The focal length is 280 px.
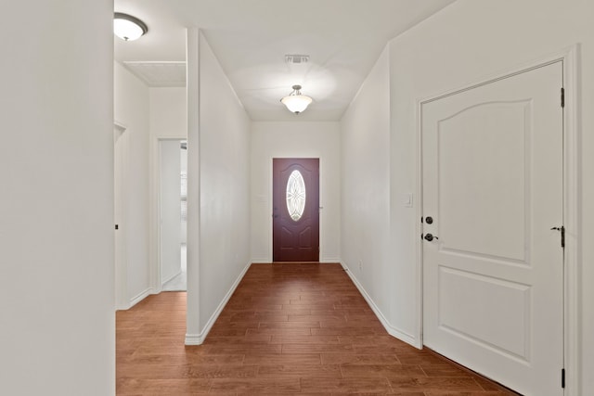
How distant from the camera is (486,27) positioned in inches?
76.2

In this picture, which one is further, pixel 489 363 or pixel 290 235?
pixel 290 235

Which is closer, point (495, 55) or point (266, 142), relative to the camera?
point (495, 55)

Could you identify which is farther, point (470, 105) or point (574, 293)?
point (470, 105)

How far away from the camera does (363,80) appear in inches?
141

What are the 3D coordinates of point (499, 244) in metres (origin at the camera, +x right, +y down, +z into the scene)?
(1.40, 0.32, 1.91)

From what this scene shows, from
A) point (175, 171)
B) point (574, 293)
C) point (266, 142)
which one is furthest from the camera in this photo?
point (266, 142)

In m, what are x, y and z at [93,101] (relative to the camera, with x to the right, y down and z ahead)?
(-0.74, -0.35, 1.01)

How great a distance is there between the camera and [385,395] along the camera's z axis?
5.93 ft

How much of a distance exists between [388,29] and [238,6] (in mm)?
1322

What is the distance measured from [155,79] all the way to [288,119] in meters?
2.44

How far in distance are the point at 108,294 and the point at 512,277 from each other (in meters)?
2.32

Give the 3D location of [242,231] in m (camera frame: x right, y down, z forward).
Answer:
(-0.92, 0.56, 4.65)

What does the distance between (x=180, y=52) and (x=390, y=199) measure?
8.66ft

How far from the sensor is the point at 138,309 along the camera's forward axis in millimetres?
3209

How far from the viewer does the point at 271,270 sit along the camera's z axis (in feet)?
16.1

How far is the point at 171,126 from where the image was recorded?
371 centimetres

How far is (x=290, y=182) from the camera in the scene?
552cm

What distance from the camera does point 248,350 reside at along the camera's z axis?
7.64ft

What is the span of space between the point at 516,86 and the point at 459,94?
36 centimetres

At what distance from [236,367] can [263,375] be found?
23 centimetres

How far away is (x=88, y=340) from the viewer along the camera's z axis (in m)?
0.97

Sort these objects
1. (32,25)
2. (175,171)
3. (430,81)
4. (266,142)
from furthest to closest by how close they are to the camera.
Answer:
(266,142), (175,171), (430,81), (32,25)
